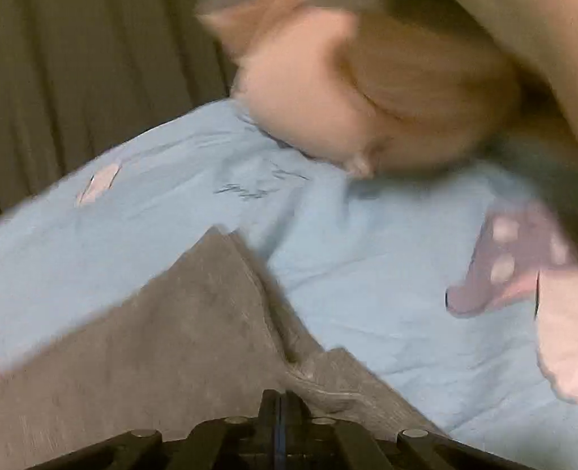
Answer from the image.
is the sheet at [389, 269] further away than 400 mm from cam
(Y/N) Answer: N
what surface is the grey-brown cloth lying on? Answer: It's on light-blue printed fabric that looks like bedding.
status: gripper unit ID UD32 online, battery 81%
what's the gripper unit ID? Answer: The gripper unit ID is UD32.
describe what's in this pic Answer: A grey-brown cloth lies folded on light-blue printed fabric, with a blurry tan and brown soft-looking object at the top right and the dark gripper at the bottom edge.
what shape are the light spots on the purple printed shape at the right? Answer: They're roughly round.
